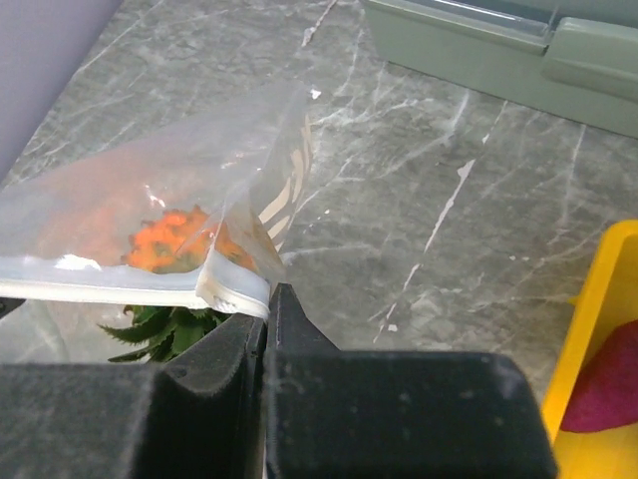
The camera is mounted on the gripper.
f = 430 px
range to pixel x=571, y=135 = 40.8 centimetres
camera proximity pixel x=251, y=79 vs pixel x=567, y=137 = Pixel x=567, y=137
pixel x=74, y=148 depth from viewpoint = 51.9 centimetres
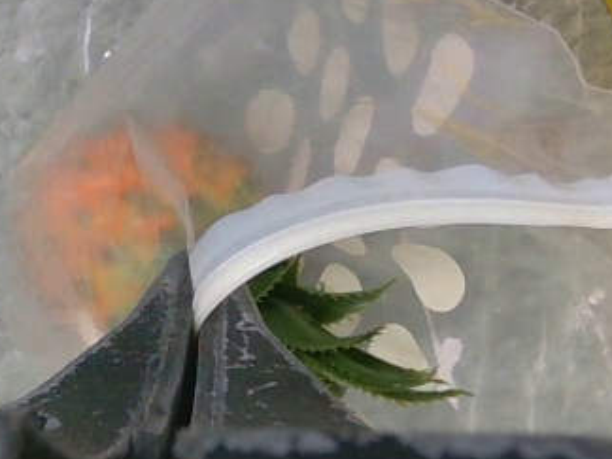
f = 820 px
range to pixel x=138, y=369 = 9.2 centimetres
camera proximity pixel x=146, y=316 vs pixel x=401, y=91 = Pixel x=146, y=316
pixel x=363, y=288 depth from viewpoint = 40.0 centimetres
